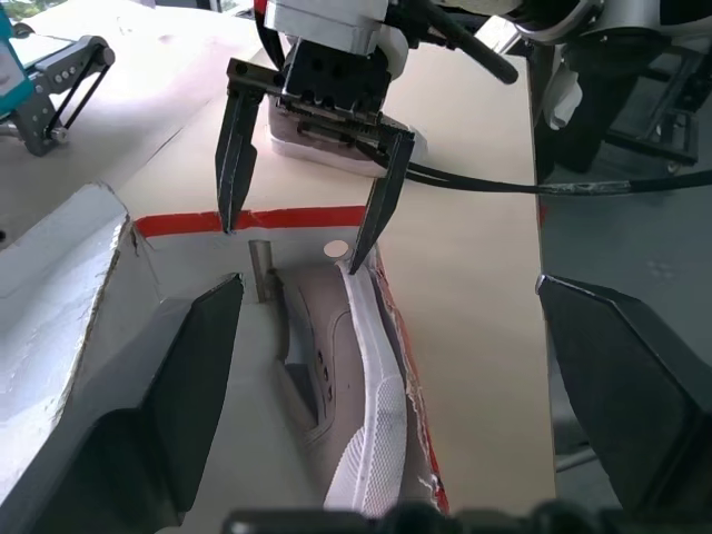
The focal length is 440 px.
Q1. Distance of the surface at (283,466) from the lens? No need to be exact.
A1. The range from the camera to the surface at (283,466) is 22 cm.

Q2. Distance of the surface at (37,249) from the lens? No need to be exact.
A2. The range from the camera to the surface at (37,249) is 23 cm.

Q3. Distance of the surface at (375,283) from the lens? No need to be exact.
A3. The range from the camera to the surface at (375,283) is 23 cm.

